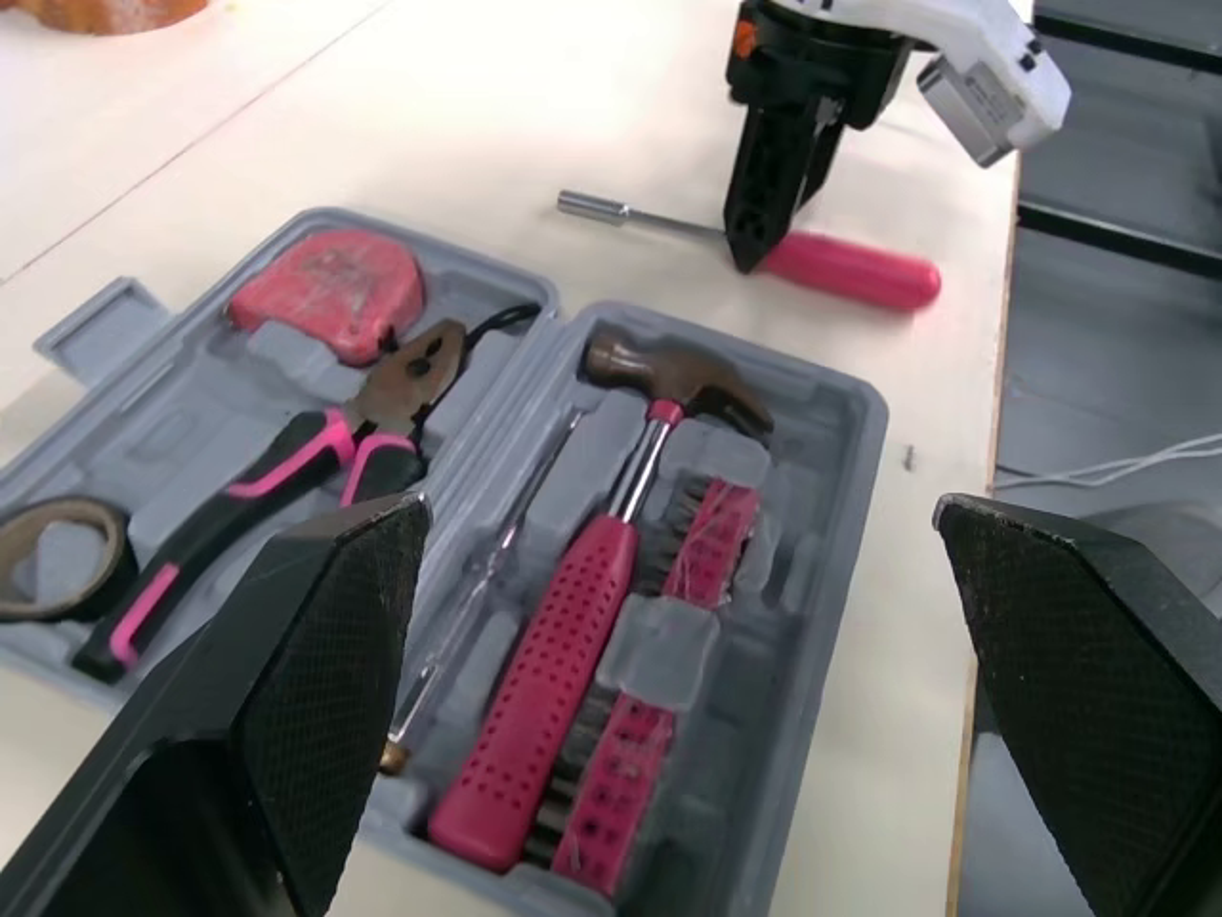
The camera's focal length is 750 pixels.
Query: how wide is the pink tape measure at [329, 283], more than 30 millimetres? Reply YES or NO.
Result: YES
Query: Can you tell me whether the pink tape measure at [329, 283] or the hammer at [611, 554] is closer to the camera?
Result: the hammer
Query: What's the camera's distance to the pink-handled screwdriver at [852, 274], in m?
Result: approximately 0.322 metres
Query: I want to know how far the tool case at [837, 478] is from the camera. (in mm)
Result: approximately 258 millimetres
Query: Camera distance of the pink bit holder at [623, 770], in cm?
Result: approximately 18.8 centimetres
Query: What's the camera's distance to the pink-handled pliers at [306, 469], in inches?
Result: approximately 9.3 inches
